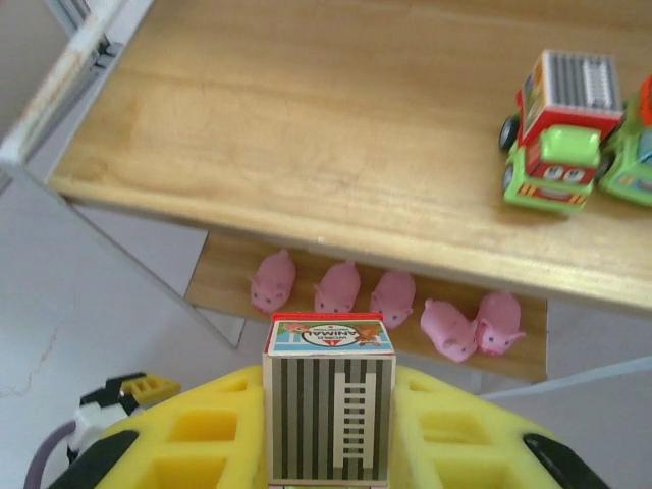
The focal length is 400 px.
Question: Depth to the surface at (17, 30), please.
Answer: Approx. 596 millimetres.

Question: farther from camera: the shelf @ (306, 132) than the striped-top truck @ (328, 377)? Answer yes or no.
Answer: Yes.

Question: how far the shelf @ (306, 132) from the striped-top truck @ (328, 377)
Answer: Approx. 129 millimetres.

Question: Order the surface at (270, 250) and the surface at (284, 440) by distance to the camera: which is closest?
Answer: The surface at (284, 440).

